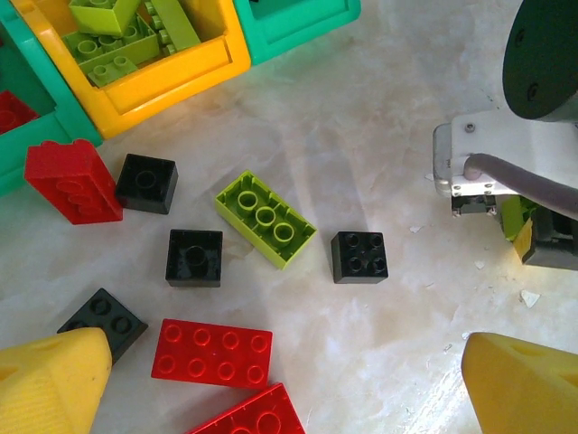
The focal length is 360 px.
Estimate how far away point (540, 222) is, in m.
0.208
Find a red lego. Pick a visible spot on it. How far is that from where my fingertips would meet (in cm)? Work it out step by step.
Where the fingertips would meet: at (286, 349), depth ~ 9.4 cm
Red lego: at (69, 174), depth ~ 18.0 cm
Forward = object depth - fingertip depth = 18.0 - 9.4 = 8.6 cm
Right of the fingertips ~ -11.0 cm
Down from the fingertips ~ -5.8 cm
Distance = sqrt(forward**2 + right**2 + down**2) = sqrt(8.6**2 + (-11.0)**2 + (-5.8)**2) = 15.1 cm
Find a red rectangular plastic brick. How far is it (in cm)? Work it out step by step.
Pixel: (195, 352)
Edges: (157, 347), (269, 361)
Size in pixels = sqrt((269 - 157)**2 + (361 - 347)**2) = 113 px
True size ~ 6.2 cm
Distance from the camera = focal length * true size / size in pixels = 360 * 6.2 / 113 = 19.8 cm
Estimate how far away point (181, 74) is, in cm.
24.3
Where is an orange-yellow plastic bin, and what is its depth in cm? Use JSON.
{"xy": [121, 104], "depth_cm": 22.7}
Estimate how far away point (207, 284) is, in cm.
21.6
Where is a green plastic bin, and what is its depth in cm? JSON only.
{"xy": [277, 26], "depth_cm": 27.2}
